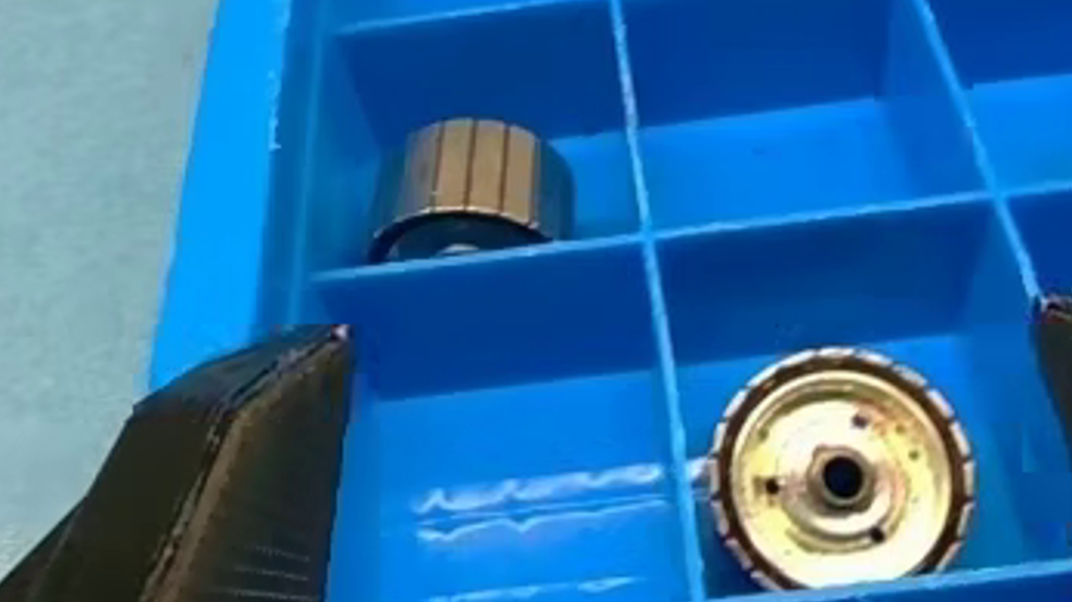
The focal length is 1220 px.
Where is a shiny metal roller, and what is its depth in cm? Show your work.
Location: (471, 183)
Opposite edges: (379, 196), (569, 172)
Apparent size = √((569 - 379)² + (196 - 172)²) = 192 px
Actual size ≈ 3.2 cm
Depth = focal length · actual size / apparent size = 1220 · 3.2 / 192 = 20.3 cm
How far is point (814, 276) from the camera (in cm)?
18.8
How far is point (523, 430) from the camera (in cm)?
19.8
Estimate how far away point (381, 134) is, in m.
0.234
